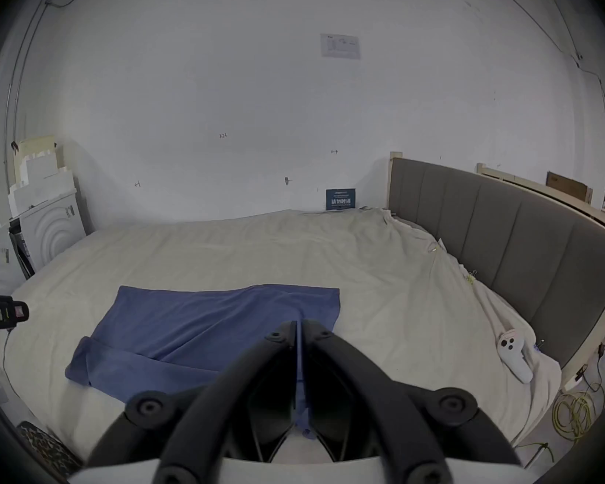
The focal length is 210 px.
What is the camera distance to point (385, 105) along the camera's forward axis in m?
0.964

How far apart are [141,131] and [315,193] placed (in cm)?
115.2

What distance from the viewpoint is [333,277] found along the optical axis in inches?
22.74

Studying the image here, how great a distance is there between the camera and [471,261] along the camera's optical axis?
1.629 feet

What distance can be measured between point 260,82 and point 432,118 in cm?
105.7

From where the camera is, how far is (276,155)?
1060 millimetres

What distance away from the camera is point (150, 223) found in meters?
1.145

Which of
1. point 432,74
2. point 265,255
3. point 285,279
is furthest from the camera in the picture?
point 432,74

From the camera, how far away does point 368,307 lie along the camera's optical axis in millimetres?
464

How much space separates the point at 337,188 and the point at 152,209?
1.167 meters

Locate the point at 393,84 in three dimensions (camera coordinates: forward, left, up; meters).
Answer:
(0.906, -0.530, 0.906)

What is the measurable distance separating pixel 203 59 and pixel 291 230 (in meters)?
1.078

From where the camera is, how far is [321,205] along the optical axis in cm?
119.9

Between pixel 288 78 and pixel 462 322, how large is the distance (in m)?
1.250

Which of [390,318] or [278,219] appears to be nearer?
[390,318]

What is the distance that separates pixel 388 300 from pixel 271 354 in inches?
18.33

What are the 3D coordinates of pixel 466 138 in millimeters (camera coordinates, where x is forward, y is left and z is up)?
(1046, -1157, 708)

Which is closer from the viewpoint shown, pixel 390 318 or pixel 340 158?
pixel 390 318

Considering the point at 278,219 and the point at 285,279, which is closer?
the point at 285,279

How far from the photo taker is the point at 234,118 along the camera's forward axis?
94.8cm

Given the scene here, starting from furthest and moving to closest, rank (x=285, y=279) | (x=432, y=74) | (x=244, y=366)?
(x=432, y=74) → (x=285, y=279) → (x=244, y=366)

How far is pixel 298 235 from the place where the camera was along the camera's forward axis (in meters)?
0.832

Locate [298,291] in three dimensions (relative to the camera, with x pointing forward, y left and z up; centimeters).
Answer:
(50.3, 0.9, -12.2)
